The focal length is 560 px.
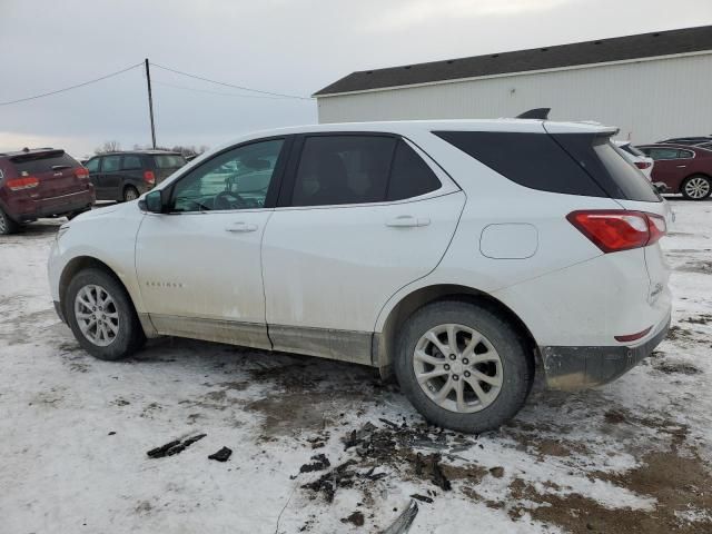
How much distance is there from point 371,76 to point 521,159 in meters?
32.2

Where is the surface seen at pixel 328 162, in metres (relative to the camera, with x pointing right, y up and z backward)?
(-0.17, 0.65, -3.51)

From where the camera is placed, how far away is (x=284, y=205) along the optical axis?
3545 mm

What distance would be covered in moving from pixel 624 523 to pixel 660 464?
598mm

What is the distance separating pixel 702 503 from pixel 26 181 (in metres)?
12.5

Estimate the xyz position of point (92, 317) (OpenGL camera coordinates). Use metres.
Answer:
(-2.06, -0.40, -4.40)

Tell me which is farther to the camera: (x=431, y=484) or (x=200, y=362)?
(x=200, y=362)

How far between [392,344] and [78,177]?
436 inches

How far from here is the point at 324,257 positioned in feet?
10.8

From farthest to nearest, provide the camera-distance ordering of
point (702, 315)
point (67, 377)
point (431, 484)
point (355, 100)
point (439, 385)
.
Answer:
1. point (355, 100)
2. point (702, 315)
3. point (67, 377)
4. point (439, 385)
5. point (431, 484)

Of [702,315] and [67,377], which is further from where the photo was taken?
[702,315]

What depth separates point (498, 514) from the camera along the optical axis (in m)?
2.45

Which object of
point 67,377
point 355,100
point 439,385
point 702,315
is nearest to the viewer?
point 439,385

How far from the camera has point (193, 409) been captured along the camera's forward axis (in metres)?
3.53

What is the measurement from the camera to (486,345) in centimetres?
299

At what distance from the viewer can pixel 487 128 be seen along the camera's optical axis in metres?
3.14

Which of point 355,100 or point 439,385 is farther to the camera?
point 355,100

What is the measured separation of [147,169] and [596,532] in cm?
1545

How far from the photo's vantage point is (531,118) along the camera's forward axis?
3.58m

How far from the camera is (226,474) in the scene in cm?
280

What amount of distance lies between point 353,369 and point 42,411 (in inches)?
80.8

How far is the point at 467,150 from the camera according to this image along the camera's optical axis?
3105 millimetres

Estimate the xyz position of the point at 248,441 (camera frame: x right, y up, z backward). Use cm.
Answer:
(-60, -97, -312)
